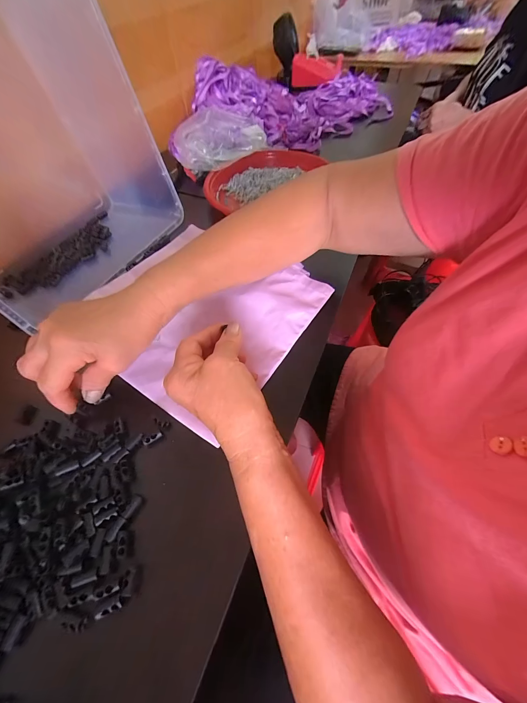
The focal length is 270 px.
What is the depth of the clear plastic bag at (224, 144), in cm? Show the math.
Edge pixels: (175, 158), (256, 122)
Real size ≈ 17.2 cm
Size in pixels = √((256 - 175)² + (158 - 122)²) = 89 px
Distance from the camera = focal length × real size / size in pixels = 270 × 17.2 / 89 = 52.2 cm
